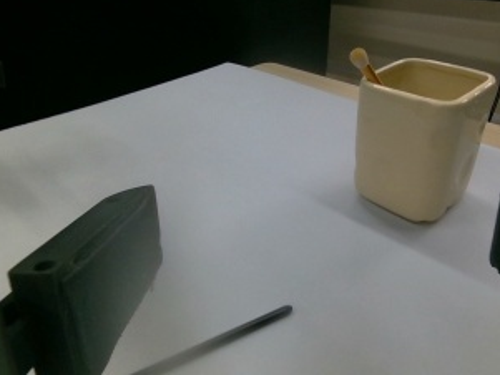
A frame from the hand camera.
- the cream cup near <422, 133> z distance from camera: 25.0 cm
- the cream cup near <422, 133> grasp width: 9.7 cm
